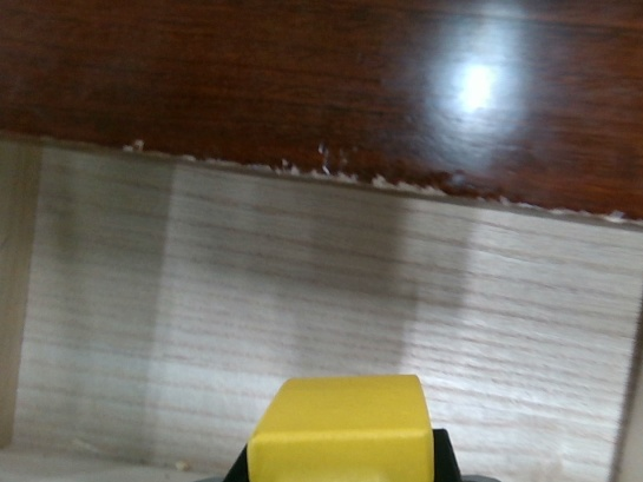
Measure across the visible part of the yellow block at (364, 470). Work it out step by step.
Real size ≈ 4.9 cm
Opposite edges: (249, 470), (432, 470)
Size in pixels = 432 - 249 = 183 px
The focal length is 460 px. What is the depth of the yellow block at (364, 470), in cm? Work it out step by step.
Depth = focal length × real size / size in pixels = 460 × 4.9 / 183 = 12.3 cm
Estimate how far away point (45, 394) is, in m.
0.221
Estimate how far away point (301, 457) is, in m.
0.121
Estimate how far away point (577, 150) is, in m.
0.130
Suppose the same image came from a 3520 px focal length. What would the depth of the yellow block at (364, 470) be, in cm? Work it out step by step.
Depth = focal length × real size / size in pixels = 3520 × 4.9 / 183 = 94.3 cm
